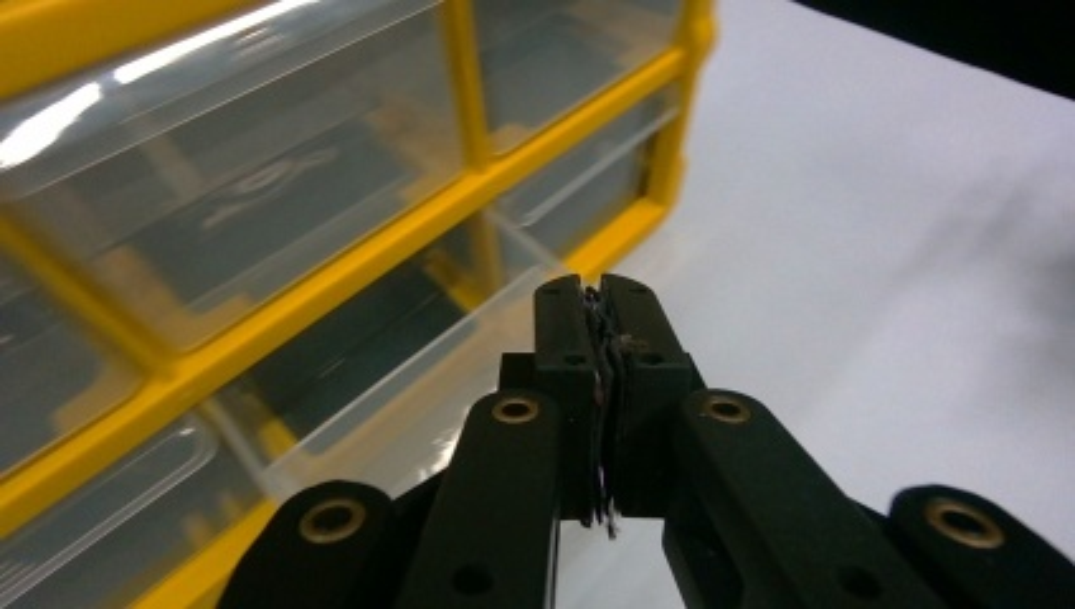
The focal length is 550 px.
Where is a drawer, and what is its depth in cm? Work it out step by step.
Location: (219, 161)
Endpoints: (52, 244), (449, 91)
Apparent span = sqrt((449 - 52)**2 + (244 - 91)**2) = 425 px
True span ~ 11.2 cm
Depth = focal length * true span / apparent span = 550 * 11.2 / 425 = 14.5 cm
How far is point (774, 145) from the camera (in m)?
0.39
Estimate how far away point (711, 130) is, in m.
0.40
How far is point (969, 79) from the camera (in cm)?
43.3
